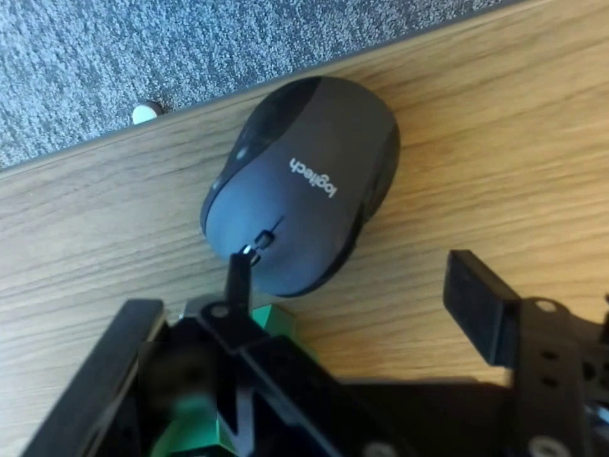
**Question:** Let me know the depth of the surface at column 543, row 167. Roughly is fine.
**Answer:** The depth is 20 centimetres.

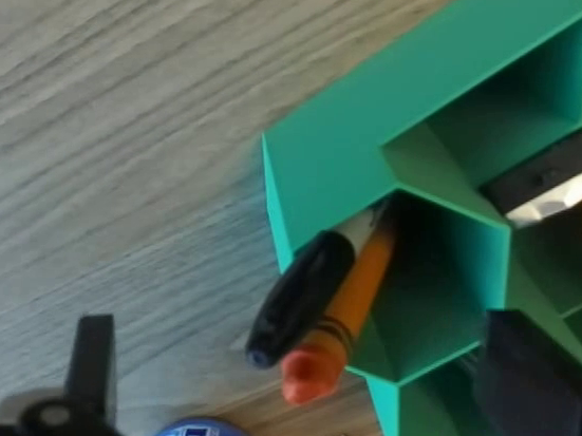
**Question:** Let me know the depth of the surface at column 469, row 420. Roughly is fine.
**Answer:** The depth is 26 centimetres.

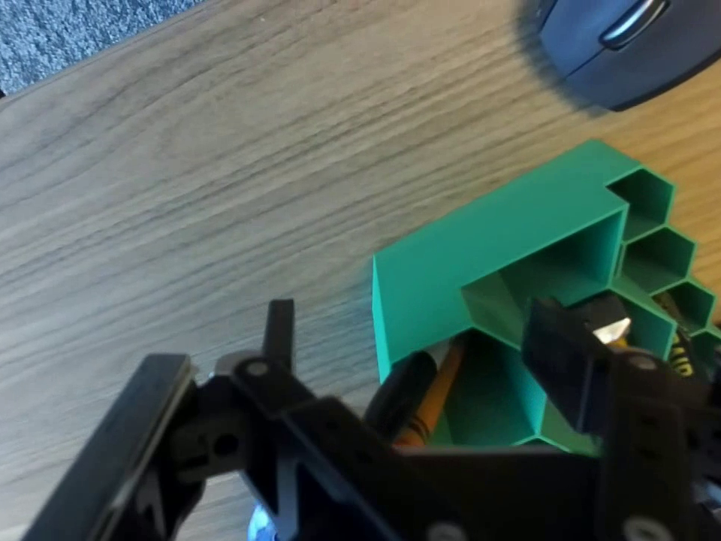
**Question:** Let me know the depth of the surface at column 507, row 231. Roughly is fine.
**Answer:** The depth is 21 centimetres.

